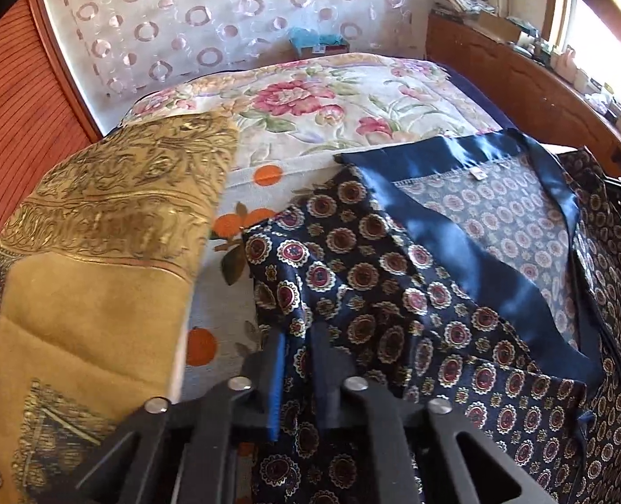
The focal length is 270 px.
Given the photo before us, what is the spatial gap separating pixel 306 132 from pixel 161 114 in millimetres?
512

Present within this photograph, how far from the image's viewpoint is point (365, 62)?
0.91 m

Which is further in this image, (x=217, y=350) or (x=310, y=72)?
(x=310, y=72)

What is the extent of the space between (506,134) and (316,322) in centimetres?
26.4

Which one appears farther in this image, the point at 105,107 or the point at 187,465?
the point at 105,107

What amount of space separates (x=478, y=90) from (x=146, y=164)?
1.29 m

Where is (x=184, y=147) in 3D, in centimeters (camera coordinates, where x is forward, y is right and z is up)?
(12.7, -6.7, 5.7)

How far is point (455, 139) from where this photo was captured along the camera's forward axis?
0.644 ft

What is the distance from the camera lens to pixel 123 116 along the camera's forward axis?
1356 mm

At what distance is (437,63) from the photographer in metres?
0.99

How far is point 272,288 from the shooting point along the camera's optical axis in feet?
0.40

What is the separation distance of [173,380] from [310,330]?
57 mm

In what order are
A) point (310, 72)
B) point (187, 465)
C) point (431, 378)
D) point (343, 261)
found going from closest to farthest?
point (187, 465) → point (431, 378) → point (343, 261) → point (310, 72)

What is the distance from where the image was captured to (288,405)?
96mm

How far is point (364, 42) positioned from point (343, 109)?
3.985ft

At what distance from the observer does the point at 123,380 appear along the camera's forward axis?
0.203ft

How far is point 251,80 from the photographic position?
2.806 feet

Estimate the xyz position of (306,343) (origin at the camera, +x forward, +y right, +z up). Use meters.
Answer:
(0.106, -0.002, -0.037)

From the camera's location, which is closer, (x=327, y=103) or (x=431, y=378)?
(x=431, y=378)

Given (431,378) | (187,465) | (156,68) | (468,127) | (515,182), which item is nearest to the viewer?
(187,465)

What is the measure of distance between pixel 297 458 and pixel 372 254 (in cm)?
10.0

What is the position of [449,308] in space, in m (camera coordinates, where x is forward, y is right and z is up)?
(0.118, 0.068, -0.027)

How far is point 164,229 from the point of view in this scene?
0.320 feet
